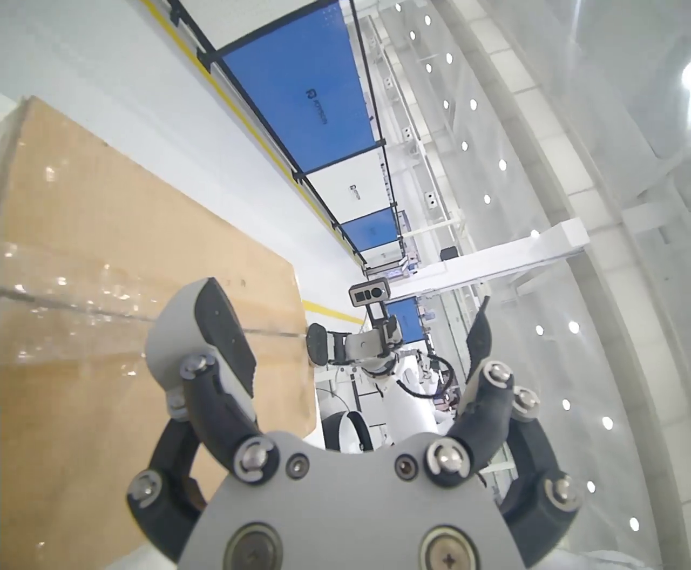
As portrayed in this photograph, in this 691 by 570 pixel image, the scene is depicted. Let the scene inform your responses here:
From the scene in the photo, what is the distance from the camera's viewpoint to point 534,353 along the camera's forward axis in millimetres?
8753

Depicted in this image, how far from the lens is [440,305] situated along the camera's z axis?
9.76 m

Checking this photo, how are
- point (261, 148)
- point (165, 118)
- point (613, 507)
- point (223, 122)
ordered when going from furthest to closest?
1. point (613, 507)
2. point (261, 148)
3. point (223, 122)
4. point (165, 118)

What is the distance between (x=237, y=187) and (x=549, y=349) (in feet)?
33.55

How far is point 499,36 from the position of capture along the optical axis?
25.380 feet

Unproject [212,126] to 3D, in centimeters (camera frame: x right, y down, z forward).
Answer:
(-96.8, -109.7, 172.4)

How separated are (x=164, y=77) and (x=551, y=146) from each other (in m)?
9.46

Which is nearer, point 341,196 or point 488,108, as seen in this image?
point 341,196

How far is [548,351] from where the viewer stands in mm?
8360

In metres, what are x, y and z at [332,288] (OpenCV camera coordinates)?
(-0.266, 0.049, 3.588)

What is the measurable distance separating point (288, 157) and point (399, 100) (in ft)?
28.21

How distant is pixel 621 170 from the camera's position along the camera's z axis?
6.45 meters

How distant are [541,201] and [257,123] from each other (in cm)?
886.9

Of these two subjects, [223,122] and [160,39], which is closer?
[160,39]

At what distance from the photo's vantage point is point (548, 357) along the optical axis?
328.22 inches

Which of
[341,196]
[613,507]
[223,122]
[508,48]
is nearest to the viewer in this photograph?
[223,122]

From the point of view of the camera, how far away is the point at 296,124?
250.4 centimetres

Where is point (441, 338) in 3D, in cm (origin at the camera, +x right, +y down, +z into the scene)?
(324.7, 194.6, 942.2)

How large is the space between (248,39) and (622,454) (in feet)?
39.00

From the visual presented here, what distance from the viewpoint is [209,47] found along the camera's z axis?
5.702 ft

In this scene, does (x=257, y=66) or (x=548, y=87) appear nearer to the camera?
(x=257, y=66)

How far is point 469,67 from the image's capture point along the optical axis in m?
8.09

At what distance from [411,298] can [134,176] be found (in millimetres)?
8930
